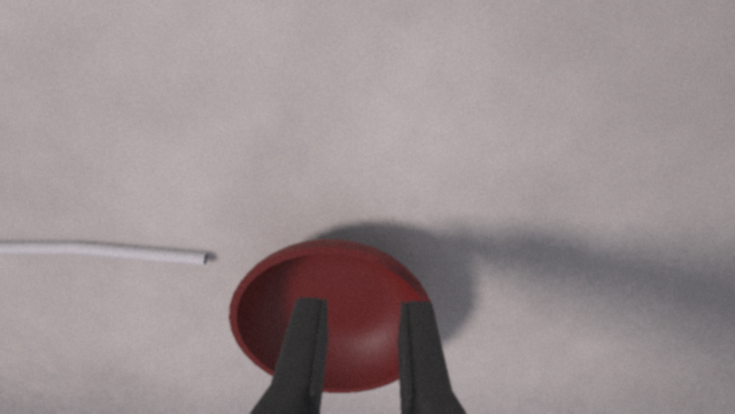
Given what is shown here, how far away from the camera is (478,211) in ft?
0.57

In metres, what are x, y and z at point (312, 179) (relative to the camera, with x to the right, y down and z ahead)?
(-0.020, -0.010, 0.169)

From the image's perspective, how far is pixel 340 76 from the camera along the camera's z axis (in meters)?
0.15

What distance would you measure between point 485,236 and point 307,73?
9.2cm

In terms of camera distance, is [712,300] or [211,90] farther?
[712,300]

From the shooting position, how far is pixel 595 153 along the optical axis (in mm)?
160

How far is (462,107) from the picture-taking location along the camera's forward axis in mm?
153

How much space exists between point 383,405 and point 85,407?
163 millimetres

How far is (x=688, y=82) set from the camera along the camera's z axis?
146 mm

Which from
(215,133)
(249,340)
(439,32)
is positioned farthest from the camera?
(249,340)

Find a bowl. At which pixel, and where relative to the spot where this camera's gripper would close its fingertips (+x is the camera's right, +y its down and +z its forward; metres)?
(350, 308), offset (-0.006, 0.011, 0.064)

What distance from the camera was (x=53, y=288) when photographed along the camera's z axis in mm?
203

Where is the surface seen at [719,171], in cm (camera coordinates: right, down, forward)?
(12.5, -1.2, 16.2)

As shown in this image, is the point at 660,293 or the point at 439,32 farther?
the point at 660,293

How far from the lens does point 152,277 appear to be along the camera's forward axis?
198mm

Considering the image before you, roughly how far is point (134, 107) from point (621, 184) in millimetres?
174

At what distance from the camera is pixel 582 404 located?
0.775 ft

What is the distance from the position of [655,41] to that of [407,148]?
0.270 ft
